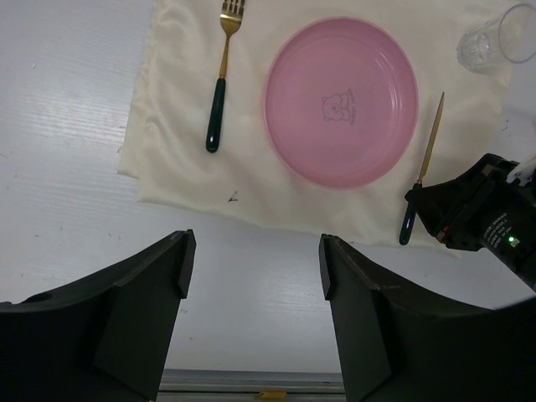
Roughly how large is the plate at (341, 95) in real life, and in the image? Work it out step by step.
Actual size ≈ 20.1 cm
Opposite edges: (340, 18), (340, 188)
Size in pixels = 188 - 18 = 170 px
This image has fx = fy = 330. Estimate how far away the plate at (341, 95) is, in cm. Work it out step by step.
Depth = focal length * actual size / size in pixels = 330 * 20.1 / 170 = 39.0 cm
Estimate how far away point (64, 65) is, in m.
0.342
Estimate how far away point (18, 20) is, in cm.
32.7
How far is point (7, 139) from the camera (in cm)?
34.3
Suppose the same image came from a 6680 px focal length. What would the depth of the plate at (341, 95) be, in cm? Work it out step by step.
Depth = focal length * actual size / size in pixels = 6680 * 20.1 / 170 = 789.8 cm
